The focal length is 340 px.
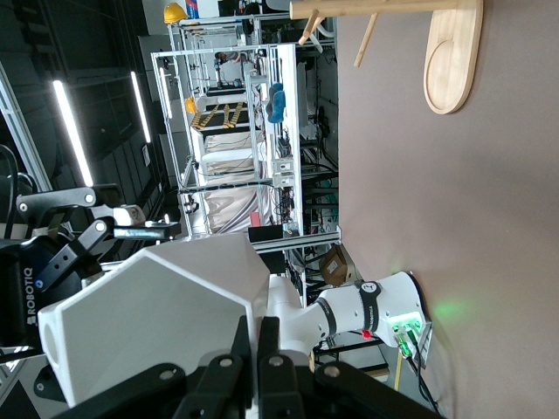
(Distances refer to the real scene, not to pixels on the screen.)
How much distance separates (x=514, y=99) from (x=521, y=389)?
472mm

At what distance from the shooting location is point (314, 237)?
6.568 feet

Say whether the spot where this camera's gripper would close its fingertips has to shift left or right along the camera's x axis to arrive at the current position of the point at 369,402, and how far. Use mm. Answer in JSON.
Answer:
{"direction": "right", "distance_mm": 35}

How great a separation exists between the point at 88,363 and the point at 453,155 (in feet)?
2.25

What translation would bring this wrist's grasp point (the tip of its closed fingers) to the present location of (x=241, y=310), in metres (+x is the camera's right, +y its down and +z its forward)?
(-0.015, 0.003, 0.049)

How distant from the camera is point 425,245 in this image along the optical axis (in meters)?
0.82

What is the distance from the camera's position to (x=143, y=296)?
17.3 cm

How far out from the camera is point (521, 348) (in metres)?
0.55

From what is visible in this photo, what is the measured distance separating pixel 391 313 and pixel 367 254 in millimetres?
435

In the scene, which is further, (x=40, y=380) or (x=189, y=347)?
(x=40, y=380)

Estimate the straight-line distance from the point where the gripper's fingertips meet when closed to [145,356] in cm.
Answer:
6.3

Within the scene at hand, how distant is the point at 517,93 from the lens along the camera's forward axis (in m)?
0.49

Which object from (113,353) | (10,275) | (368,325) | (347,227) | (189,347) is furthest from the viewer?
(347,227)

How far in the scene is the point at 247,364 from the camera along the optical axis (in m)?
0.13

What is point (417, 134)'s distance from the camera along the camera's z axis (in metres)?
0.78

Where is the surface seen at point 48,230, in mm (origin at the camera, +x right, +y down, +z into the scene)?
(-174, 14, 250)

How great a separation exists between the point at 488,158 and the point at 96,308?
2.007 feet

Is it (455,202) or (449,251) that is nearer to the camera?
(455,202)

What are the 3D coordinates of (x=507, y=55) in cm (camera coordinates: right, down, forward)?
(33.4, -23.0, 49.4)

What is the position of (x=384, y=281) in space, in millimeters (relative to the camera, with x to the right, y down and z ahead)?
(282, 194, 923)

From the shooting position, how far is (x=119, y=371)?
6.39 inches

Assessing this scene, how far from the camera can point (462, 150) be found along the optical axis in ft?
2.06

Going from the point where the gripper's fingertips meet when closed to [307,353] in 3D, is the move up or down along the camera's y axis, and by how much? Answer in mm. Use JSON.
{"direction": "down", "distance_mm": 267}

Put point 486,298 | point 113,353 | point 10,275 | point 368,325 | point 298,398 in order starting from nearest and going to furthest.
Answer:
point 298,398 → point 113,353 → point 10,275 → point 486,298 → point 368,325

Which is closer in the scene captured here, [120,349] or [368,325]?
[120,349]

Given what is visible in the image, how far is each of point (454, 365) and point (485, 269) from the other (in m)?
0.28

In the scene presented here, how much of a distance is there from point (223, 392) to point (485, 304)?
2.204 ft
